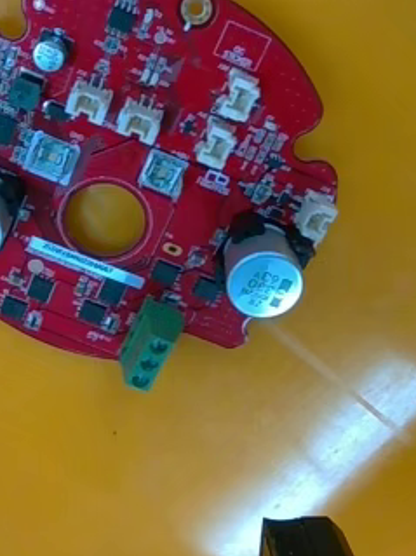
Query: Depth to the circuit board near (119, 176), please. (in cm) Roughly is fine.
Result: 15 cm
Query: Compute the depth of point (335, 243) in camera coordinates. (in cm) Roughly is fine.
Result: 17 cm
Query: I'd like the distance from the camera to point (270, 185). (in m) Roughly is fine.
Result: 0.15 m
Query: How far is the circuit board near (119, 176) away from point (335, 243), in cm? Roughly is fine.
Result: 6 cm
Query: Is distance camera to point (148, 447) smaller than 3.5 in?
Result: nope
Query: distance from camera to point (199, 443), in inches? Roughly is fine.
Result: 7 in
